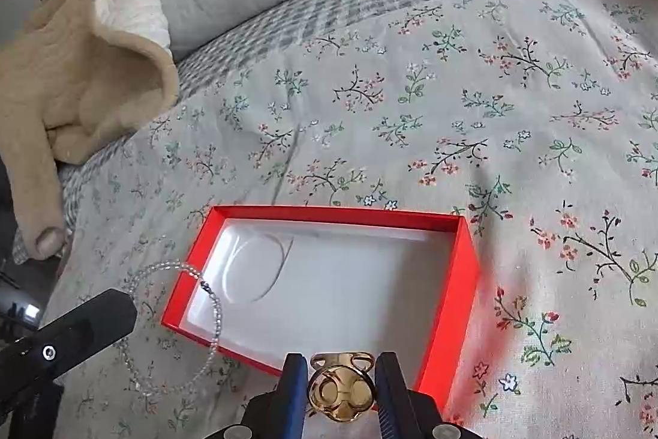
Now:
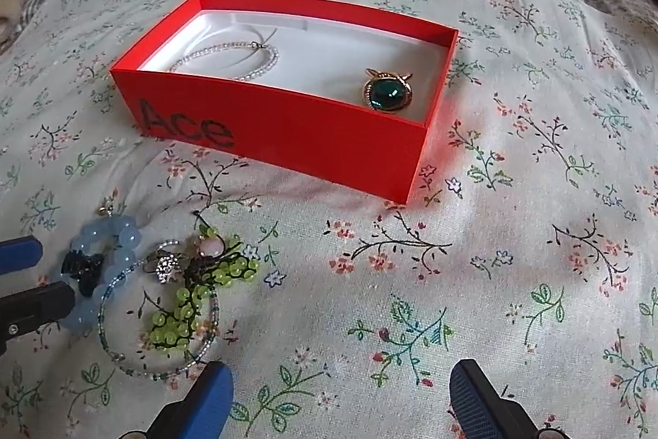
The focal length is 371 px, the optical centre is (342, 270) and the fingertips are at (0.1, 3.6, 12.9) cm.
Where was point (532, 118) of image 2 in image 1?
[579, 232]
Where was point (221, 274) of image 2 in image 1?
out of view
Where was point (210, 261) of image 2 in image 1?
out of view
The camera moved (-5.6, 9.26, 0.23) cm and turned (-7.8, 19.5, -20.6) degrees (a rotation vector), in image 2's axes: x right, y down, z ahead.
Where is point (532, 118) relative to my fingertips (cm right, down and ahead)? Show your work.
Match in image 1: (579, 232)
Lens distortion: too large to triangulate
Depth ≈ 21.3 cm
Right of the camera ≈ 12.9 cm
Down from the camera ≈ -10.3 cm
Offset = (right, down, depth) - fingertips = (12.9, -10.3, 21.3) - (0.1, 3.6, 12.9) = (12.8, -13.9, 8.4) cm
Between the fingers? no
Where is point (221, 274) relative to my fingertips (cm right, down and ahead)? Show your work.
Match in image 1: out of view, so can't triangulate
Depth ≈ 15.9 cm
Right of the camera ≈ -5.4 cm
Down from the camera ≈ 0.2 cm
Offset = (right, down, depth) - fingertips = (-5.4, 0.2, 15.9) - (0.1, 3.6, 12.9) = (-5.5, -3.4, 3.0) cm
Between the fingers? no
